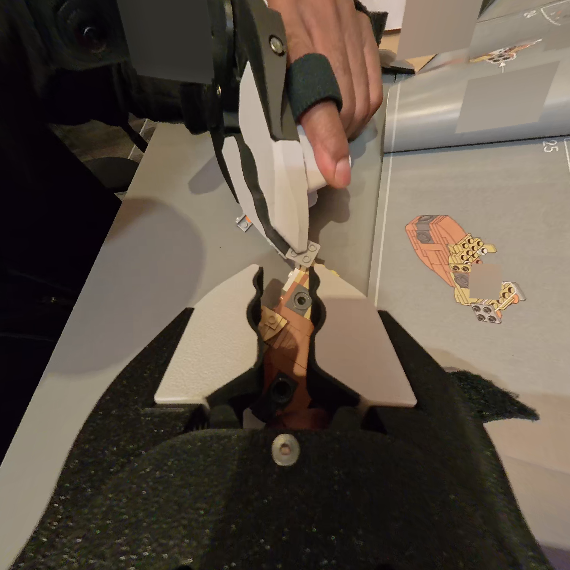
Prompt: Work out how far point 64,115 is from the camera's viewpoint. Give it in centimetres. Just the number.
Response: 30.0

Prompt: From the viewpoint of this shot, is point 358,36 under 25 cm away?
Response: yes

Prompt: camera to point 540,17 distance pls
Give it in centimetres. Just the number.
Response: 18.9

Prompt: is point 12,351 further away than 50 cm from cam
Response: no

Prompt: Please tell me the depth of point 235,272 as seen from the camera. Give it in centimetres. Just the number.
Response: 19.1

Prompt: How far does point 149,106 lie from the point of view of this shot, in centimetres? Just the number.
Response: 30.1

